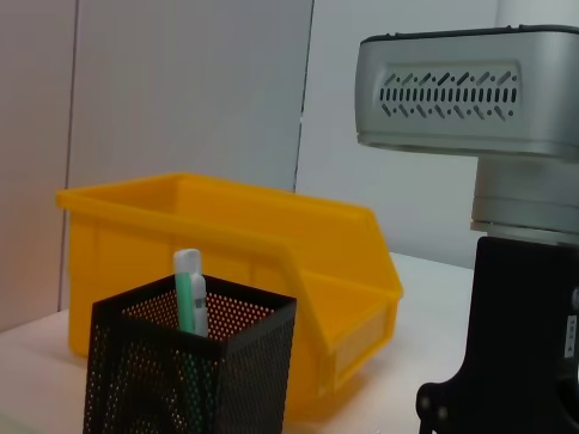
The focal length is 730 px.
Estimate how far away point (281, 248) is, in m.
0.435
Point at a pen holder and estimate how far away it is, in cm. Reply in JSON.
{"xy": [189, 364], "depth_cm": 31.5}
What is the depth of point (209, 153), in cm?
77.2
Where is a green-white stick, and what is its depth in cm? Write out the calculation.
Position in the image: (189, 294)
Opposite edges: (176, 294), (204, 292)
Apparent size = sqrt((204 - 176)^2 + (294 - 292)^2) = 28 px
True size: about 1.4 cm
Depth = focal length * true size / apparent size = 730 * 1.4 / 28 = 36.5 cm
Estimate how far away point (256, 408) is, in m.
0.346
